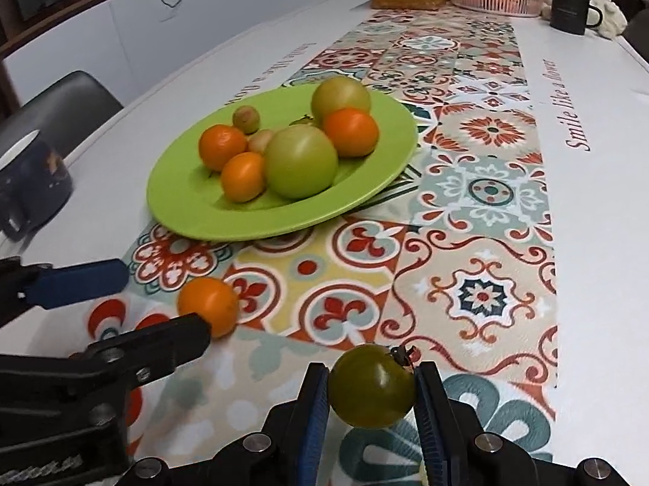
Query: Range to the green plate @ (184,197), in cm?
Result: 24.6 cm.
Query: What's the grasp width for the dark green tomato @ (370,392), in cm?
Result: 2.6 cm.
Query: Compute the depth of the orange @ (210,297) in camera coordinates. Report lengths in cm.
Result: 16.8 cm.
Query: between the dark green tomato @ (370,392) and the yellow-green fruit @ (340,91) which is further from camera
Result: The yellow-green fruit.
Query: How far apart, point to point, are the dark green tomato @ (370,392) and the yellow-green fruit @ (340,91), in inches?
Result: 9.2 in.
